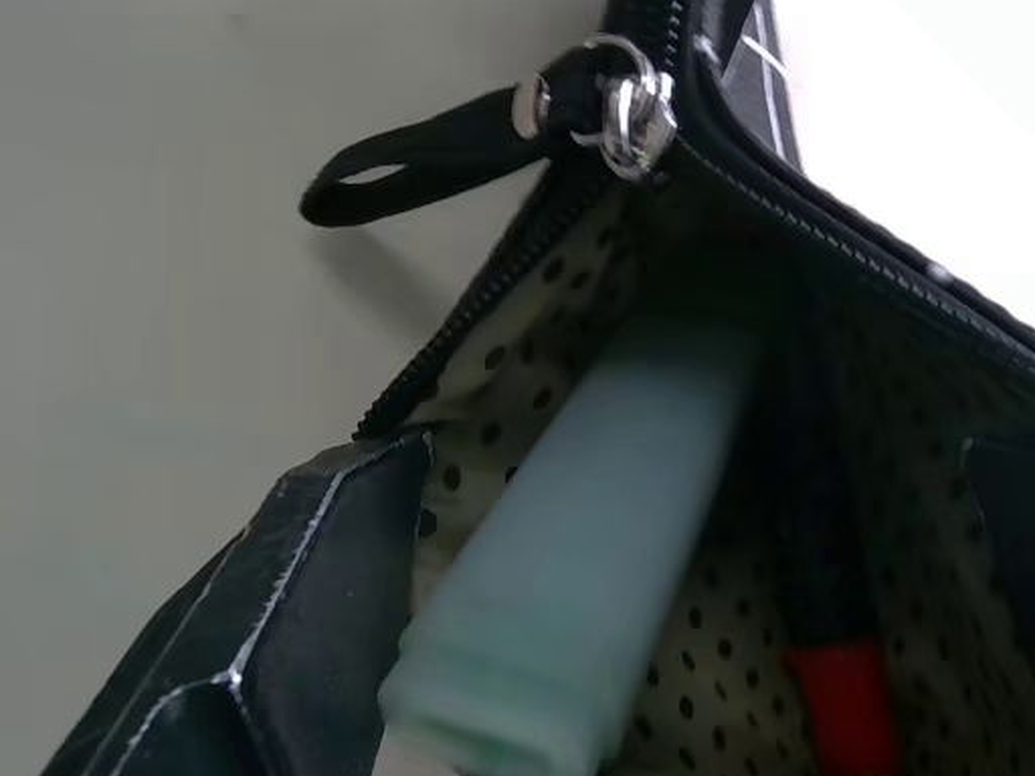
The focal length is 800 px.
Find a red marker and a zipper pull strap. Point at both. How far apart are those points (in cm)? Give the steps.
Red marker: at (829, 684), depth ≈ 11.4 cm
Zipper pull strap: at (413, 158), depth ≈ 10.7 cm
Difference across the image ≈ 9.4 cm
Depth difference = 11.4 - 10.7 = 0.7 cm
Total distance = √(difference across the image² + depth difference²) = √(9.4² + 0.7²) = 9.4 cm
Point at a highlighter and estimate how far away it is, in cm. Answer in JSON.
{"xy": [579, 564], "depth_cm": 8.0}
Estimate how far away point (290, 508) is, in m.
0.070
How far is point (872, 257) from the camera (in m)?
0.075
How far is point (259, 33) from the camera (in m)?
0.133
